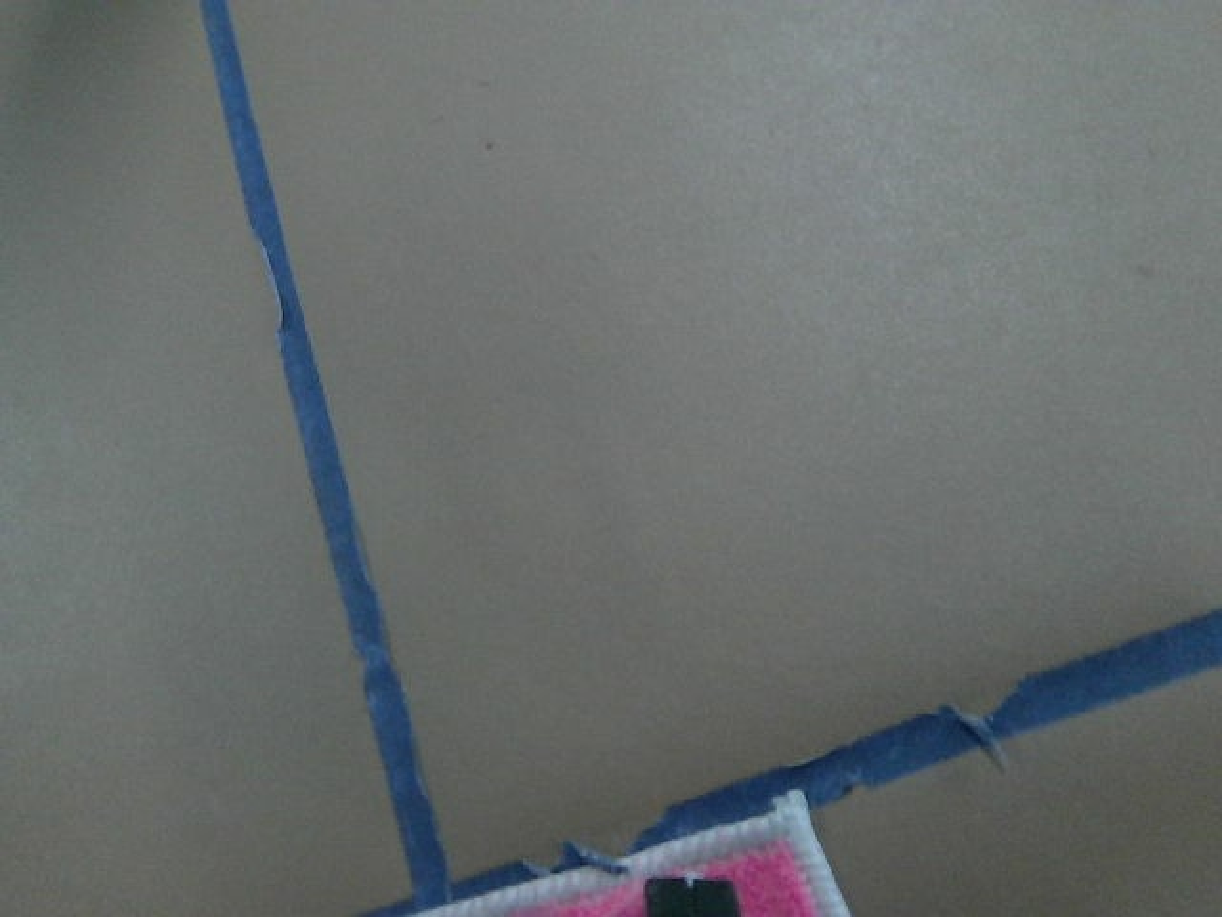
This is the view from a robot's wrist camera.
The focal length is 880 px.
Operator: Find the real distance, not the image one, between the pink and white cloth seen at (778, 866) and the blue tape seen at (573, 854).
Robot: The distance is about 47 mm.
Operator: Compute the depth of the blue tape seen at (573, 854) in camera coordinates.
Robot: About 203 mm.
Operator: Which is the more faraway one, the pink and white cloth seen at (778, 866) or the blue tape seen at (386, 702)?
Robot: The blue tape is further away.
